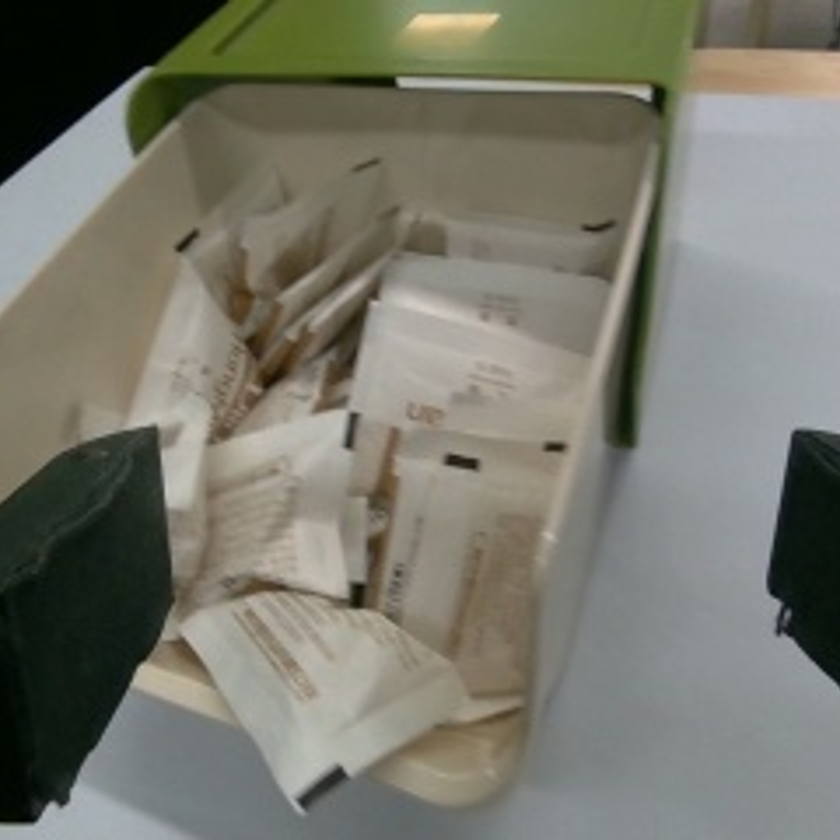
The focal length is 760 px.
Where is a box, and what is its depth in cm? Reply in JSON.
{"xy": [519, 152], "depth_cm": 20.4}
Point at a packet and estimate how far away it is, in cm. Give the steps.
Location: (334, 687)
Edge pixels: (280, 592), (383, 755)
Span in the image = √((383 - 280)² + (755 - 592)²) = 193 px
Actual span ≈ 4.2 cm
Depth = focal length × actual span / span in the image = 760 × 4.2 / 193 = 16.5 cm
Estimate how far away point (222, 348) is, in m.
0.22
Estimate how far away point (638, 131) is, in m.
0.19
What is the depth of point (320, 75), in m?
0.19
